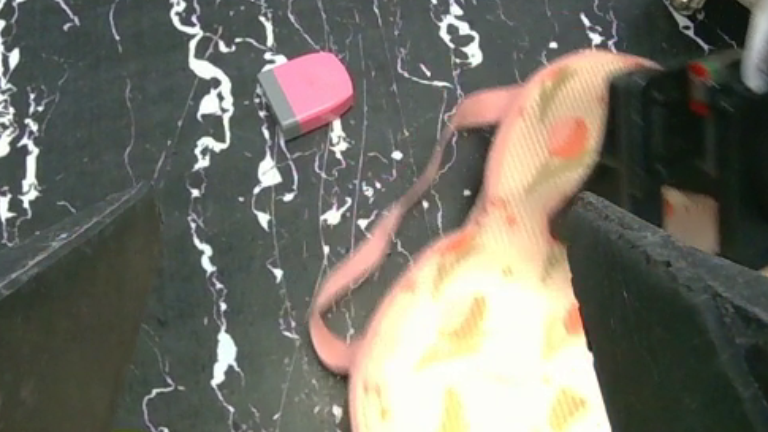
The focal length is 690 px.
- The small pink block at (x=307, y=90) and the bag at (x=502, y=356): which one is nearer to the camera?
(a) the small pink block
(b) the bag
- b
